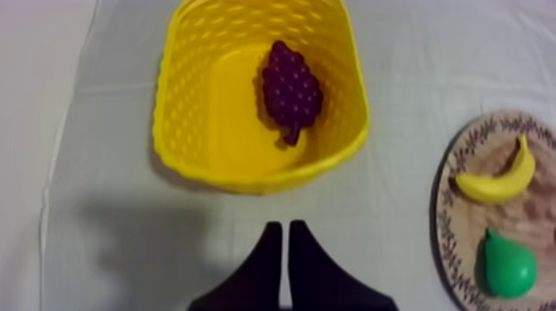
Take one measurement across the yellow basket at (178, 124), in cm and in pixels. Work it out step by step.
Actual size ≈ 19.9 cm
Opposite edges: (155, 97), (366, 97)
Size in the image = 366 - 155 = 211 px
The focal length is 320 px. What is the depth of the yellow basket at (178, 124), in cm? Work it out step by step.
Depth = focal length · actual size / size in the image = 320 · 19.9 / 211 = 30.2 cm
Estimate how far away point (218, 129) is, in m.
0.394
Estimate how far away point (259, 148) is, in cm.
38.5
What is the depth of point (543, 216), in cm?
34.5
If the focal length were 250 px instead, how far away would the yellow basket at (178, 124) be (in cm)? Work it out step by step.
Depth = focal length · actual size / size in the image = 250 · 19.9 / 211 = 23.6 cm
